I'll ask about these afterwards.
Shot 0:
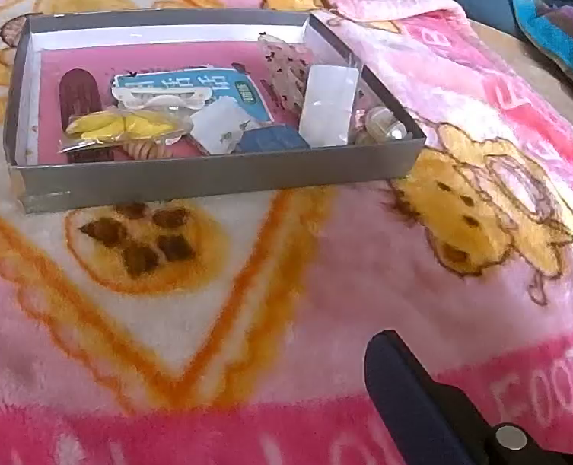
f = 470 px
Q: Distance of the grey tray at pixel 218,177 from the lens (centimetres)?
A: Roughly 29.9 centimetres from the viewpoint.
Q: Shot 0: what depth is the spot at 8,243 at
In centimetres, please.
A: 24.1 centimetres, roughly.
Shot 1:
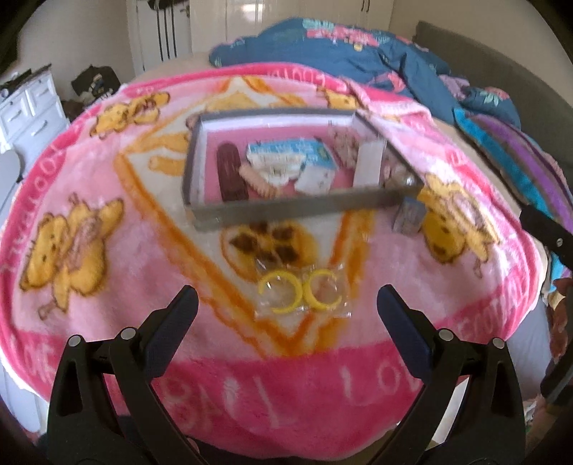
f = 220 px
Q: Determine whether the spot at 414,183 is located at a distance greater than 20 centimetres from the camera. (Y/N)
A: Y
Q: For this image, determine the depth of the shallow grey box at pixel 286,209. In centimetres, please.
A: Its depth is about 23.1 centimetres.
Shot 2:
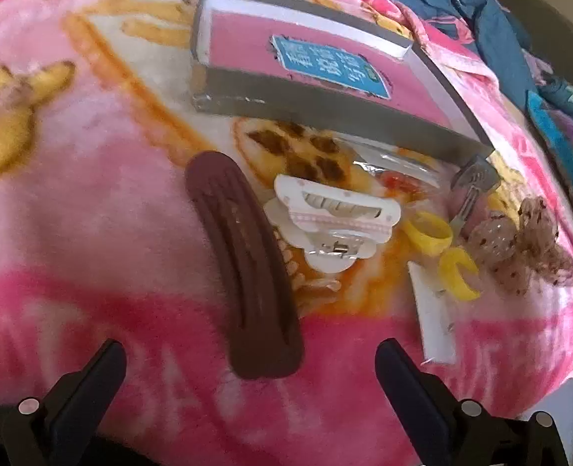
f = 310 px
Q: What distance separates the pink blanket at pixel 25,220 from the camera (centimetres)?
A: Approximately 11.3 centimetres.
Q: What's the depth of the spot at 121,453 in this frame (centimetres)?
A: 8.8 centimetres or so.
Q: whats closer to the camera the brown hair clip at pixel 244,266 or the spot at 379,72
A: Looks like the brown hair clip at pixel 244,266.
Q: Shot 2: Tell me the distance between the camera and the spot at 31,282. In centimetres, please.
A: 10.1 centimetres, roughly.
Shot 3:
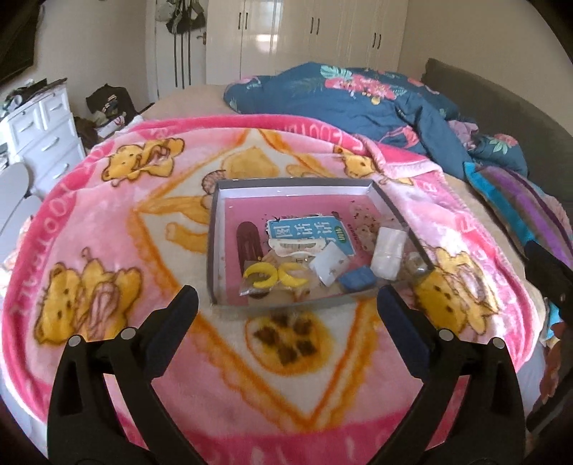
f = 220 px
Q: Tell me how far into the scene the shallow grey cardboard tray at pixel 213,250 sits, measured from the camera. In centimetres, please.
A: Looks like 27.2 centimetres.
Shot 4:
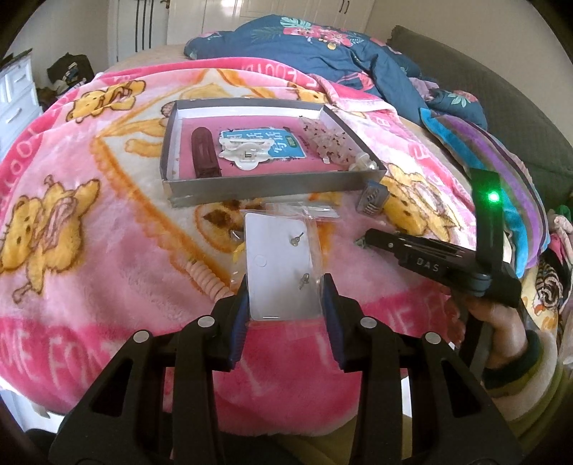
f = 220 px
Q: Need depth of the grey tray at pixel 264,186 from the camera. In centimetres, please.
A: Around 24.6 centimetres.
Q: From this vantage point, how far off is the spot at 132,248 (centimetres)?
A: Depth: 17.7 centimetres.
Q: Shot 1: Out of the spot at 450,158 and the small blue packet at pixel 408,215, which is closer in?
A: The small blue packet at pixel 408,215 is closer to the camera.
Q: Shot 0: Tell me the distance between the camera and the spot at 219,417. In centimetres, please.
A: Its depth is about 21.2 centimetres.
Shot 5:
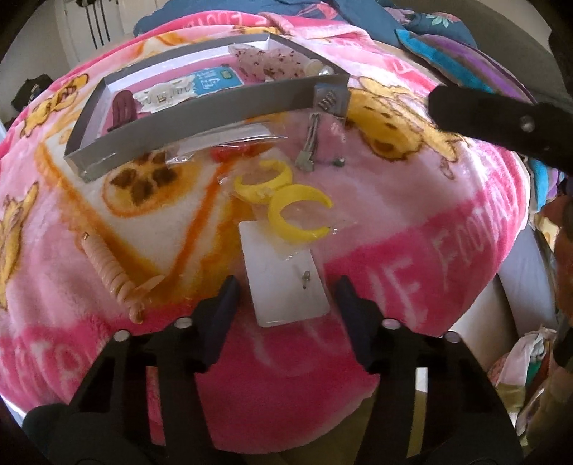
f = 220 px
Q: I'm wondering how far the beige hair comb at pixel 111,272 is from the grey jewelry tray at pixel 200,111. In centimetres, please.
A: Around 14.5 centimetres.
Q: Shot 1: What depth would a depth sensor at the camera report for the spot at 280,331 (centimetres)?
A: 17.0 centimetres from the camera.
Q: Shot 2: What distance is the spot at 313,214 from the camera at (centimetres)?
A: It's 15.3 centimetres away.
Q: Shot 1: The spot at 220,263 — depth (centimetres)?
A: The depth is 20.4 centimetres.
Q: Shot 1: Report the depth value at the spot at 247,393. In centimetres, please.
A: 13.5 centimetres or so.
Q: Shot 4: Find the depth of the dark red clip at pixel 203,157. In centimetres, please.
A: 27.2 centimetres or so.
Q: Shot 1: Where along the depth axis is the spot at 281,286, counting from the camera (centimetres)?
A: 18.7 centimetres from the camera.
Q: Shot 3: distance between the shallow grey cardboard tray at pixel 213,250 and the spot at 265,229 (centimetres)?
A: I get 9.4 centimetres.
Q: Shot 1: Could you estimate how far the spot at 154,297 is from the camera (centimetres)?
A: About 17.0 centimetres from the camera.
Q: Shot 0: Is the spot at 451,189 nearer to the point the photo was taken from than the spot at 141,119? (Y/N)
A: N
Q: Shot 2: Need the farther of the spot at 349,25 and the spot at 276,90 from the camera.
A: The more distant is the spot at 349,25.
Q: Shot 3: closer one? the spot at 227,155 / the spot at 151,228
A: Closer: the spot at 151,228
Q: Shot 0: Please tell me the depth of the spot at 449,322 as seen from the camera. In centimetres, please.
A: Depth: 28.2 centimetres.
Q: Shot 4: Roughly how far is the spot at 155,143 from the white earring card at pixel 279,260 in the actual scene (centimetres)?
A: Estimated: 29.6 centimetres.
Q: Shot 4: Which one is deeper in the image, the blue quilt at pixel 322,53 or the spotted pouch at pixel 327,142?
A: The blue quilt is further.
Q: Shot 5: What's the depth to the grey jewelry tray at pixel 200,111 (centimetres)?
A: It's 16.2 centimetres away.
